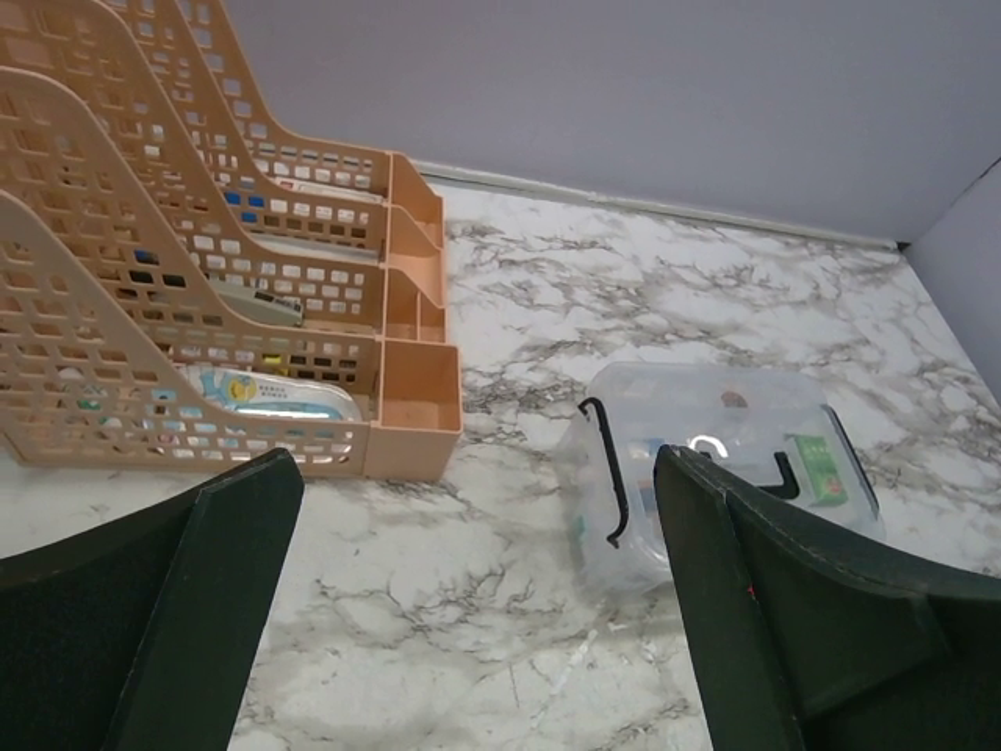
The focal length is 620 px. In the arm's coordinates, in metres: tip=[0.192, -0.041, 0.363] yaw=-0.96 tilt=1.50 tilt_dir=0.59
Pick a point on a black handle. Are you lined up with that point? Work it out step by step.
Black handle: at (591, 399)
Spot straight below the gripper: (369, 695)
Offset right in the picture ≈ 0.135 m
Offset up in the picture ≈ 0.190 m
Picture right, in the arm's axes = (cos(yaw), sin(yaw)) = (cos(-0.96), sin(-0.96)) = (0.574, -0.819)
Picture up, in the arm's axes = (-sin(yaw), cos(yaw)) = (0.819, 0.574)
Move = offset right × picture right + offset up × picture up = 0.135 × (0.574, -0.819) + 0.190 × (0.819, 0.574) = (0.233, -0.002) m
New position = tip + move = (0.192, -0.041) + (0.233, -0.002) = (0.425, -0.043) m
Distance to move = √(0.233² + (-0.002)²) = 0.233 m
Lined up (within 0.02 m)? 0.233 ≥ 0.02, so no
